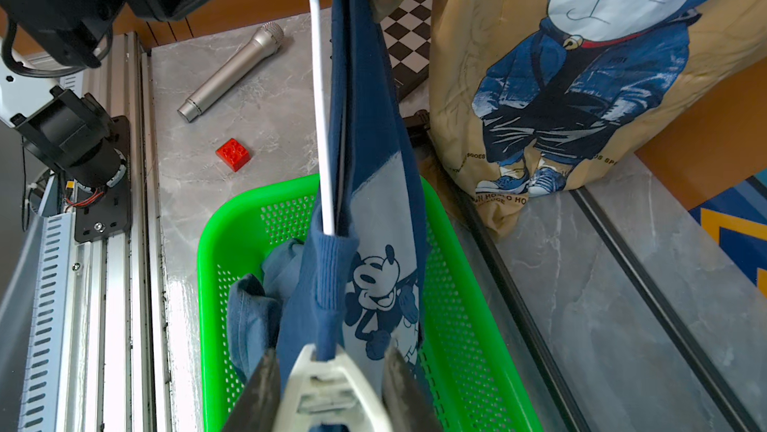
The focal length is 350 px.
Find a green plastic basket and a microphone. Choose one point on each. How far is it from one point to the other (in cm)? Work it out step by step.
Green plastic basket: pixel (485, 412), depth ≈ 32.5 cm
Microphone: pixel (261, 47), depth ≈ 61.8 cm
Offset in the image plane ≈ 49.2 cm
Depth offset = 61.8 − 32.5 = 29.3 cm
Straight-line distance = √(offset in the image plane² + depth offset²) = √(49.2² + 29.3²) = 57.3 cm
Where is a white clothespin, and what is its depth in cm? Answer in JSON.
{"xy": [330, 394], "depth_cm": 8.7}
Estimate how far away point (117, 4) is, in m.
0.127
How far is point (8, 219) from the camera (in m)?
0.494
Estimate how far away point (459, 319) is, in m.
0.350
